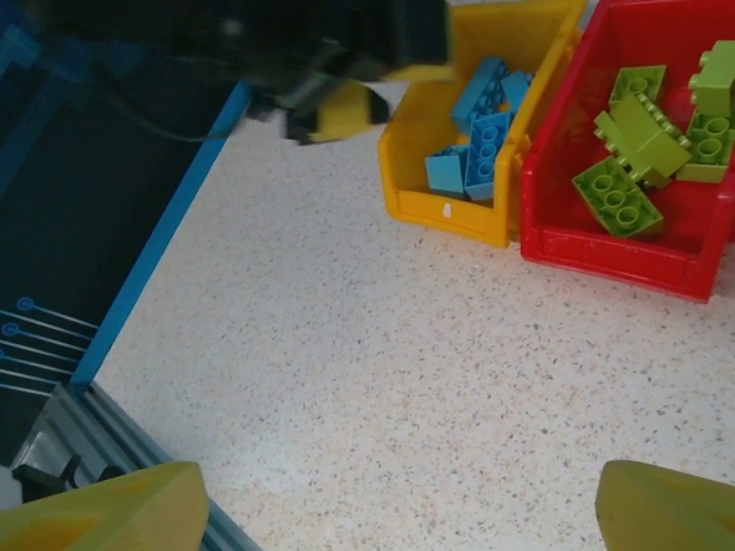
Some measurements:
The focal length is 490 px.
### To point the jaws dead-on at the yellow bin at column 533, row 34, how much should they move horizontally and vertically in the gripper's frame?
Right: 10.8 centimetres / up: 9.4 centimetres.

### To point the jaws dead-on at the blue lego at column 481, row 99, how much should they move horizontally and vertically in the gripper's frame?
Right: 7.3 centimetres / up: 4.5 centimetres.

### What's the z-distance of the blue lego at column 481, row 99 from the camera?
~41.9 centimetres.

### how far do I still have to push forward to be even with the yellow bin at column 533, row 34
~37.0 centimetres.

